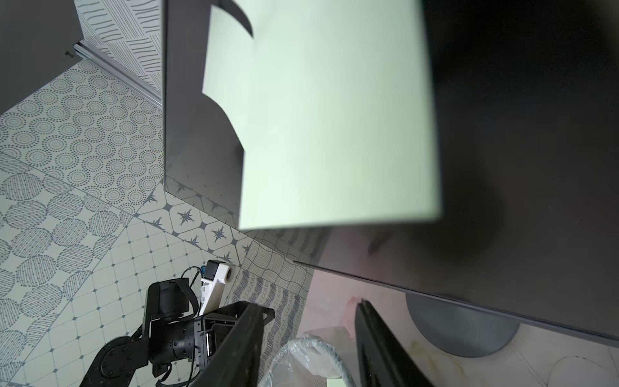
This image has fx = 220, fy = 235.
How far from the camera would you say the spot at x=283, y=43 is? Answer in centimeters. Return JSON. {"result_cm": 6.6}
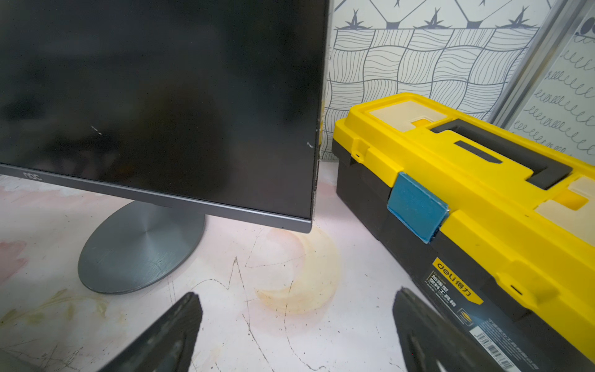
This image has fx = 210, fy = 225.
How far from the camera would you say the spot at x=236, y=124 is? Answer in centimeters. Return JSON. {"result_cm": 13.5}
